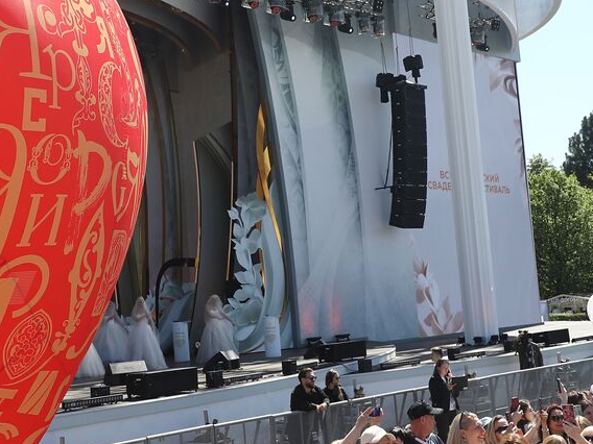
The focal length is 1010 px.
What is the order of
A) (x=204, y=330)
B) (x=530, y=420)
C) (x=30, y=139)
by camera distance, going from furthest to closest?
(x=204, y=330)
(x=530, y=420)
(x=30, y=139)

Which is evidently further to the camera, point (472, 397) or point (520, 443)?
point (472, 397)

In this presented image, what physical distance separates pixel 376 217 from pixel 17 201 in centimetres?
2237

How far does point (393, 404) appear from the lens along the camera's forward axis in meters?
12.3

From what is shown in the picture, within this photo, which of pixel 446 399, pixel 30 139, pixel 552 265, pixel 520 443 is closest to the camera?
pixel 30 139

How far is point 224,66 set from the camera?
82.6 feet

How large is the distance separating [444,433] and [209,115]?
53.4 ft

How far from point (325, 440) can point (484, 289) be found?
12994 millimetres

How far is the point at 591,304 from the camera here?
1047cm

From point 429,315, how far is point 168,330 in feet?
21.7

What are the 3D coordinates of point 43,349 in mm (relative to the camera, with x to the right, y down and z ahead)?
(-710, 358, 2837)

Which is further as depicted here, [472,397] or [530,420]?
[472,397]

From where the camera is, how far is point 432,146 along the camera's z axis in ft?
87.1

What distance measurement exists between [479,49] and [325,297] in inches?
389

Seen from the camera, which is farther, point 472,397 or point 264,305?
point 264,305

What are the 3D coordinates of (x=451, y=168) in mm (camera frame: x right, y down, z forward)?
(3620, -1264, 23706)

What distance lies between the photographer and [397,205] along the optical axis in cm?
2457

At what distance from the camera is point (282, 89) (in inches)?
911

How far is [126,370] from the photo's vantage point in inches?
629

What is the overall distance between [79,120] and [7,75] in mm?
244

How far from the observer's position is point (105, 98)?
2847 mm

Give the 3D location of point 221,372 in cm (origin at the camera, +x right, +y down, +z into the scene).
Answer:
(-124, 249, 1680)

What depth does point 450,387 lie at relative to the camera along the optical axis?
1184 centimetres
